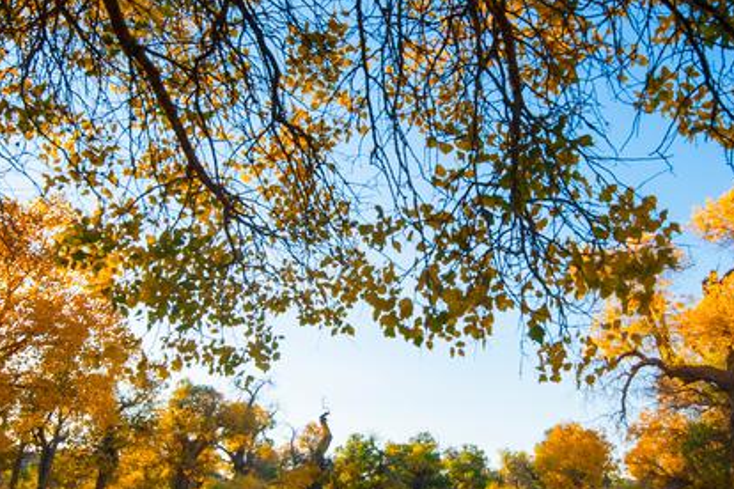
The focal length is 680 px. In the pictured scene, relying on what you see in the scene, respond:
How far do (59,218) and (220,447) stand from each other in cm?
3450

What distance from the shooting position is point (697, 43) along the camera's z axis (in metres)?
3.33

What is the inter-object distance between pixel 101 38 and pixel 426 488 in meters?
65.4

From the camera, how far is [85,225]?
518cm

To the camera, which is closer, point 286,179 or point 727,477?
point 286,179

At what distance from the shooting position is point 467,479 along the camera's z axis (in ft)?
239

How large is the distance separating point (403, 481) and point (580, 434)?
32.6 m

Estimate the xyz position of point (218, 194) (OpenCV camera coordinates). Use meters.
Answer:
(-1.12, -0.39, 5.24)

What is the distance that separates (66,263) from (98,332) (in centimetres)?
661

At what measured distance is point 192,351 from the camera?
18.9 ft

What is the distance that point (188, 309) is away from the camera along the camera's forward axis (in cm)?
542

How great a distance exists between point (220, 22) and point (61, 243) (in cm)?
195

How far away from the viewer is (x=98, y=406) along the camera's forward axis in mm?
11461

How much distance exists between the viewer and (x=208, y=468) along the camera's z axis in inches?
1569

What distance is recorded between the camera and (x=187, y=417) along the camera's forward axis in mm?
36818

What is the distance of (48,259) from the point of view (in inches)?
384

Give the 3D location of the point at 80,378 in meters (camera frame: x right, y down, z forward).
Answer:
(-4.50, 2.12, 10.92)

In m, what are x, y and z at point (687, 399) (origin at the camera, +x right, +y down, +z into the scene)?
(9.59, 4.63, 19.86)

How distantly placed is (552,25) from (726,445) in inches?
1072
